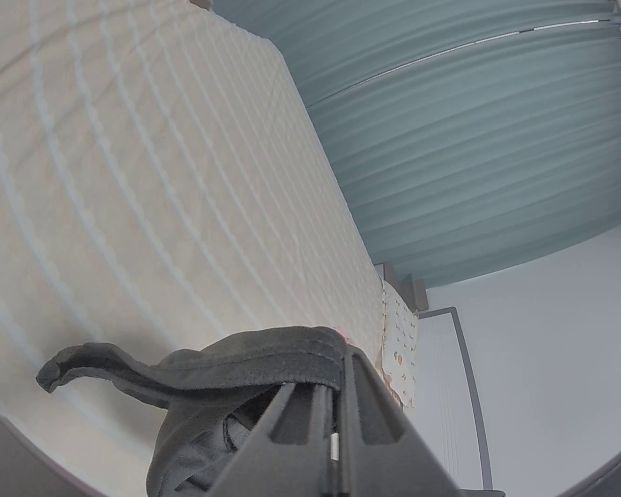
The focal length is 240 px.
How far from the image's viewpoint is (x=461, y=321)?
4.929 feet

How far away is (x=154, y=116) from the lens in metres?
0.37

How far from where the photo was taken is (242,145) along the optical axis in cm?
60.0

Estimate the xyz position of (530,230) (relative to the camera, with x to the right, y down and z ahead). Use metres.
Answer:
(1.683, -0.099, 1.431)

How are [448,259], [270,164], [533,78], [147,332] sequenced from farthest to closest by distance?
[448,259] > [533,78] > [270,164] > [147,332]

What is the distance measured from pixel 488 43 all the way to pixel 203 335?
6.225 feet

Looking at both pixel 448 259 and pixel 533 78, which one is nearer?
pixel 533 78

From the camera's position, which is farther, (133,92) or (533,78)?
(533,78)

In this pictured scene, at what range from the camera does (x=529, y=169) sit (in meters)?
1.22

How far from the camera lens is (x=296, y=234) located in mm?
756

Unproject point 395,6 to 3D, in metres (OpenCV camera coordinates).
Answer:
(0.477, -1.412, 0.960)

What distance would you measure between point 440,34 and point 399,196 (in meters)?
1.09

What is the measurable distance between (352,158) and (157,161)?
4.531ft

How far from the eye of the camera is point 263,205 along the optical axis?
62.9 cm

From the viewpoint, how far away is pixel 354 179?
1.63 meters

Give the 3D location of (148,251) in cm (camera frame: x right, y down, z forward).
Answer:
(-24.2, 0.8, 33.0)

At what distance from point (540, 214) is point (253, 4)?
101.13 inches

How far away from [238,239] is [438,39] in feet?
5.15

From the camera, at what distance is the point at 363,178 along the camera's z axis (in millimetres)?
1603

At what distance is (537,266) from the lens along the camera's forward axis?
1453 mm

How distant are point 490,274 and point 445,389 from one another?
3.464 ft

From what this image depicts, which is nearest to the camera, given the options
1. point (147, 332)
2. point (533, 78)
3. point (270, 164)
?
point (147, 332)
